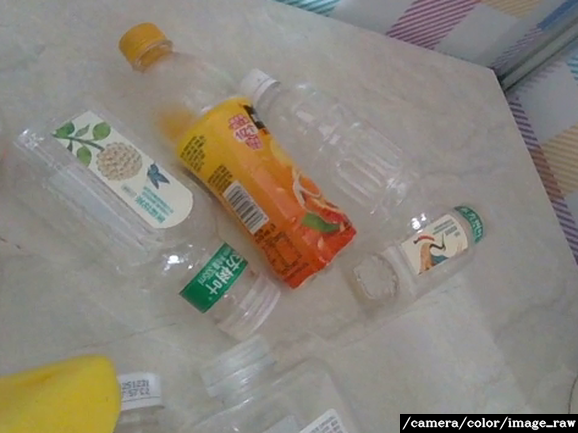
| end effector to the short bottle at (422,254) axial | 23.4 centimetres. |
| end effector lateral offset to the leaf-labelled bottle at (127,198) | Left: 11.7 centimetres. |
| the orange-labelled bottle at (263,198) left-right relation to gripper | Left. |
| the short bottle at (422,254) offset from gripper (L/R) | Right: 5.1 centimetres. |
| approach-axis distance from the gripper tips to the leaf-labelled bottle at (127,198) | 15.4 centimetres. |
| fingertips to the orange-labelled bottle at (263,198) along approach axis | 20.7 centimetres. |
